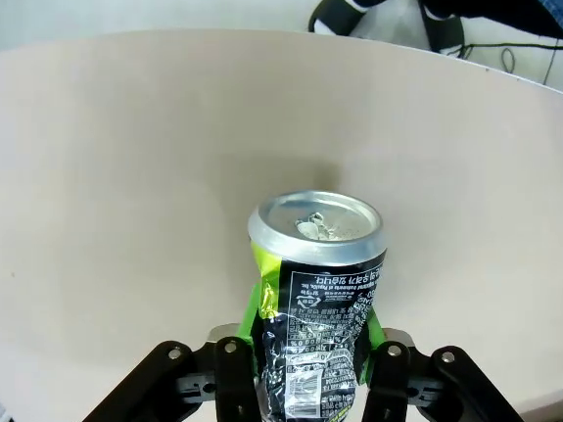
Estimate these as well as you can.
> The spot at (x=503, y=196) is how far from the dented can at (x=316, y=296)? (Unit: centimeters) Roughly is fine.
That's roughly 15 cm.
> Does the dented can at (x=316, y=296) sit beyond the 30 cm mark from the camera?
no
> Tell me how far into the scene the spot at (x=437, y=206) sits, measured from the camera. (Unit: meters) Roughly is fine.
That's 0.19 m.
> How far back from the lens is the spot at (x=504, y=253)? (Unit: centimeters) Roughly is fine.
That's 20 cm.
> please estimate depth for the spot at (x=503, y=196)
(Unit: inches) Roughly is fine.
It's about 7 in away.
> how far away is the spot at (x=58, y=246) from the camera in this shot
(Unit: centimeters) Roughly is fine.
Roughly 17 cm.
